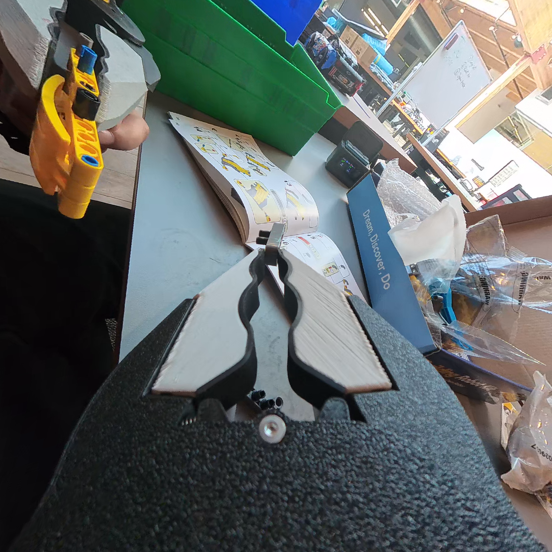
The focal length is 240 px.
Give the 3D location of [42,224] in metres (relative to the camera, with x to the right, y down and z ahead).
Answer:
(-0.245, -0.054, 0.250)

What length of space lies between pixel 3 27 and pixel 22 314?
228 millimetres

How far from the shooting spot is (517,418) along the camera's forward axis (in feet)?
0.93

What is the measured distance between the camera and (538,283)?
1.142 ft

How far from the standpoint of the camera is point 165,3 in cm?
21.8

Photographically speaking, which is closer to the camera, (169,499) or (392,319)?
(169,499)

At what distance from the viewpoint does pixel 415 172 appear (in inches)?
79.97

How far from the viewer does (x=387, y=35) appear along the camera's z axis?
14.350 ft

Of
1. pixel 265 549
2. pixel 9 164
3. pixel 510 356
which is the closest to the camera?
pixel 265 549

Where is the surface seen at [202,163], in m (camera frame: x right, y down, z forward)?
(-0.075, -0.115, 0.244)

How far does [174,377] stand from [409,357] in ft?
0.23

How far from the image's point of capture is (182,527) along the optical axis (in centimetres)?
3.9

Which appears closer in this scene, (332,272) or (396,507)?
(396,507)

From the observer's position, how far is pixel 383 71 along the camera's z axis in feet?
8.71

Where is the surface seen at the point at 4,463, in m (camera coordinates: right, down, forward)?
(-0.164, 0.114, 0.144)

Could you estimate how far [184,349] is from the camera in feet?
0.24

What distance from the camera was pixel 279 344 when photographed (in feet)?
0.63

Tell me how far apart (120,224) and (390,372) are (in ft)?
1.20

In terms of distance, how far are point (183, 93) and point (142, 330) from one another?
0.972ft

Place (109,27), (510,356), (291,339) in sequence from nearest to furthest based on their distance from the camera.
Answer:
(291,339) < (109,27) < (510,356)

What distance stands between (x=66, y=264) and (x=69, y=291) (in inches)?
1.17

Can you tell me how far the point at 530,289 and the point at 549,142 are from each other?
21.687ft

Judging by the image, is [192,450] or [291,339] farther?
[291,339]
